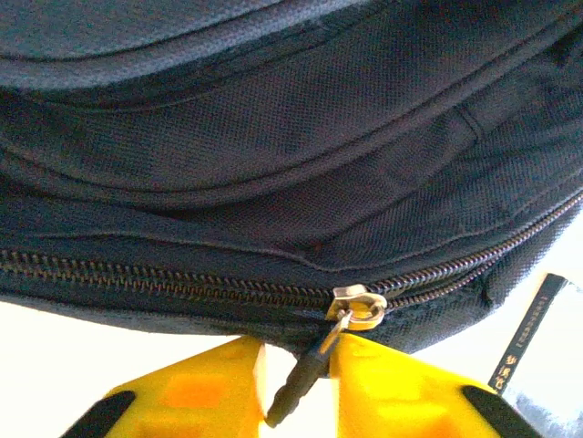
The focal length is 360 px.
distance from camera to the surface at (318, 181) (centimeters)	10.1
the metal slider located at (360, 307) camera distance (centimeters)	9.3
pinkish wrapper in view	no
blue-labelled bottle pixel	no blue-labelled bottle visible
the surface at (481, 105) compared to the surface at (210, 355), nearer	surface at (210, 355)
